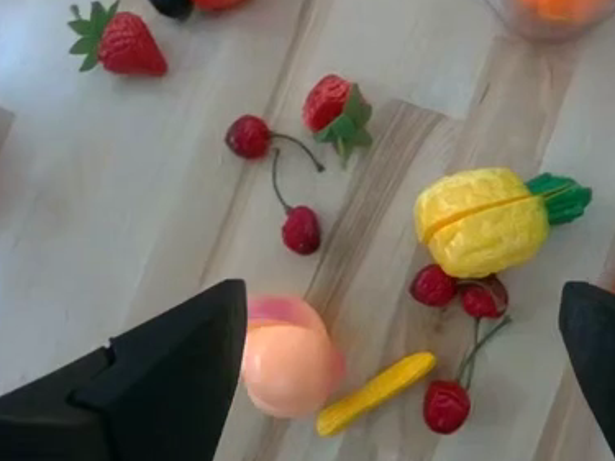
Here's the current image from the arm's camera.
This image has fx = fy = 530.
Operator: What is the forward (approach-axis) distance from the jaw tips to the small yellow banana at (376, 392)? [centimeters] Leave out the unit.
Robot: 11.2
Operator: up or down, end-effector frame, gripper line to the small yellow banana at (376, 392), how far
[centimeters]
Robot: down 11.3
